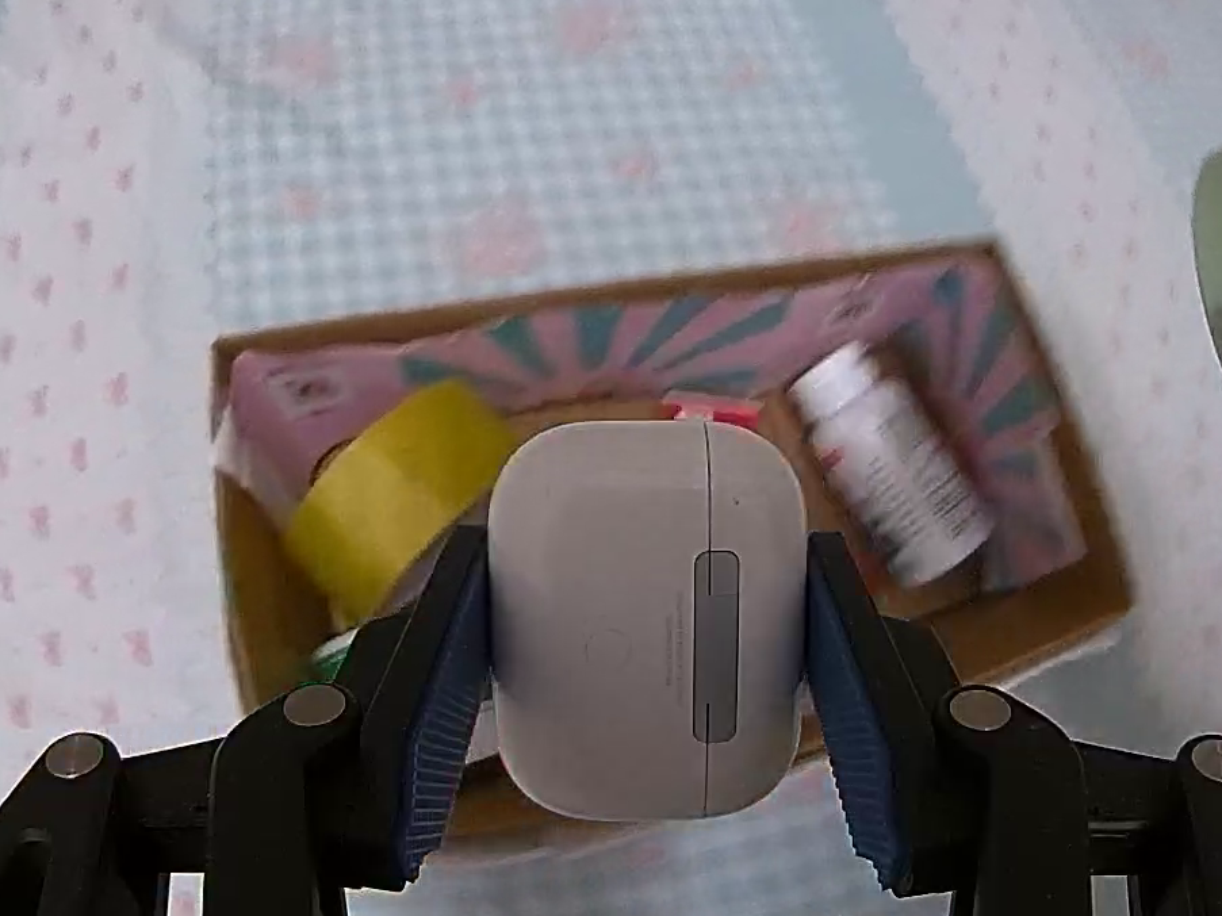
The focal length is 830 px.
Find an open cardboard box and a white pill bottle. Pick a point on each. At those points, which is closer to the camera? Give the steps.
Open cardboard box: at (1088, 522), depth ≈ 29.3 cm
White pill bottle: at (901, 482), depth ≈ 33.9 cm
Comparison: 29.3 < 33.9
Closer: open cardboard box
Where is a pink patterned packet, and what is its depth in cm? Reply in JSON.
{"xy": [635, 332], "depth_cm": 31.5}
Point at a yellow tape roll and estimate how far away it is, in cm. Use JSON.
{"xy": [386, 493], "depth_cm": 25.6}
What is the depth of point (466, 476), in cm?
26.9
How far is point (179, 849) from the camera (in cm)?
6.2
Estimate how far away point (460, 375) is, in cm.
29.9
